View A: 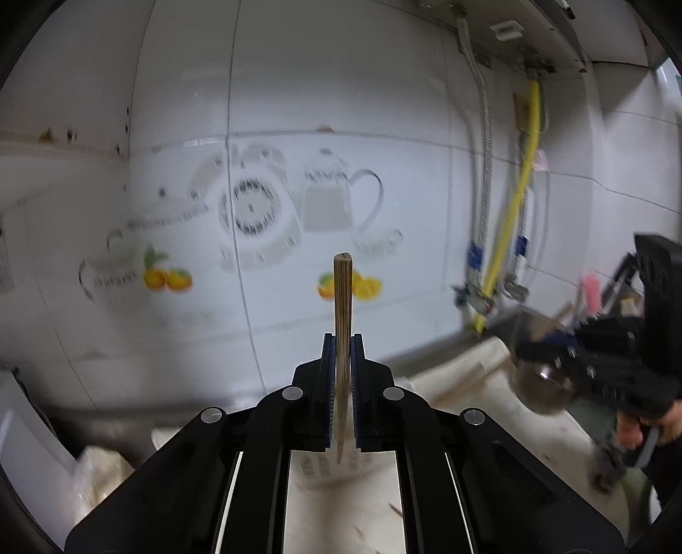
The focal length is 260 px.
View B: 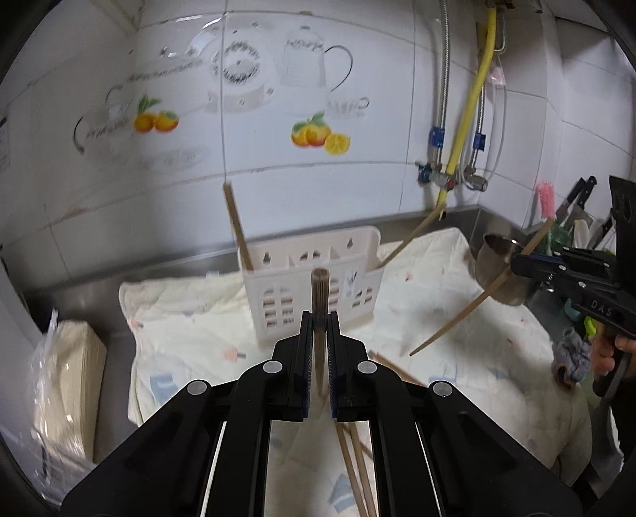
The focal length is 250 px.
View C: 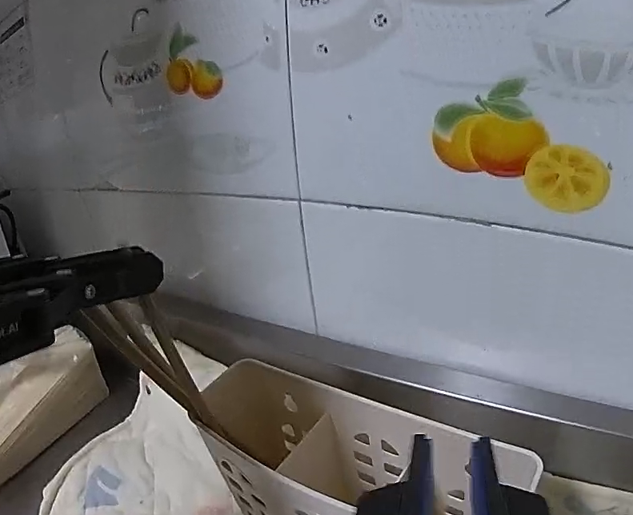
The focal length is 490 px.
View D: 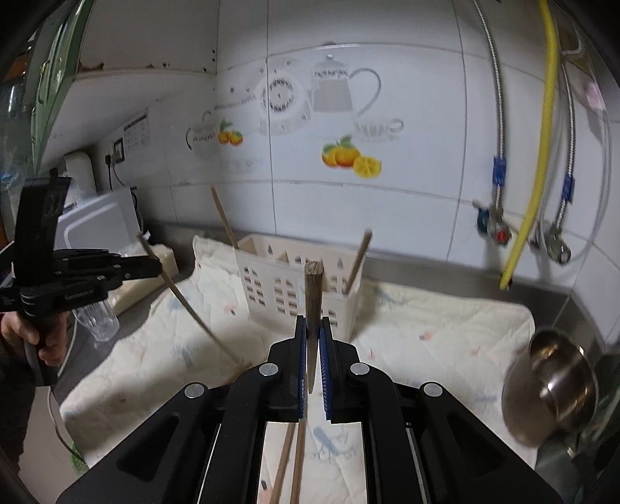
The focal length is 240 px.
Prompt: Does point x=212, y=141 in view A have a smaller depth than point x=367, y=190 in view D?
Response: yep

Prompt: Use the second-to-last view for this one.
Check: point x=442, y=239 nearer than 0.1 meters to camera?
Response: nope

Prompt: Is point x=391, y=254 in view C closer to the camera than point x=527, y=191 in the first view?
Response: yep

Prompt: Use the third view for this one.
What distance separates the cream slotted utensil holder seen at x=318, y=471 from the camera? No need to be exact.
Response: 0.28 meters

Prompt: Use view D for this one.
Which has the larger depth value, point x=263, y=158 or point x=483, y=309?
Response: point x=263, y=158

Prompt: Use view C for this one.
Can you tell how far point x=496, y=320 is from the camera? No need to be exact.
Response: 0.29 meters

